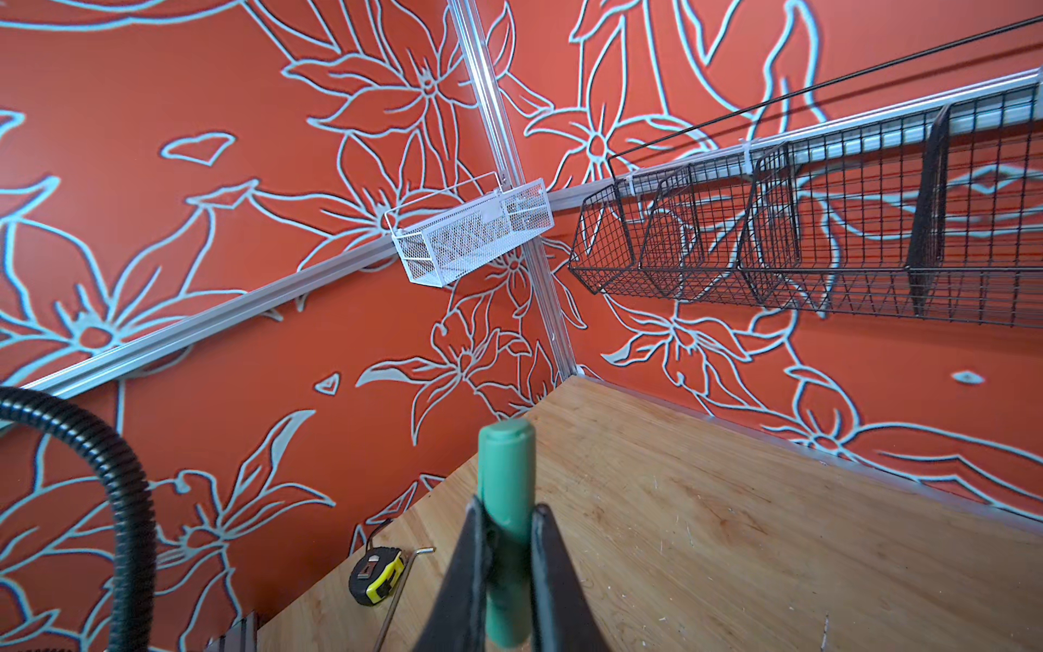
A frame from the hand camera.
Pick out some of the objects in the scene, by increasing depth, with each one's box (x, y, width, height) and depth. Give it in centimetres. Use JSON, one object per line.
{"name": "yellow black tape measure", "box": [349, 519, 56, 87], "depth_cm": 52.9}
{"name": "white metal basket", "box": [384, 179, 170, 108], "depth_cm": 54.6}

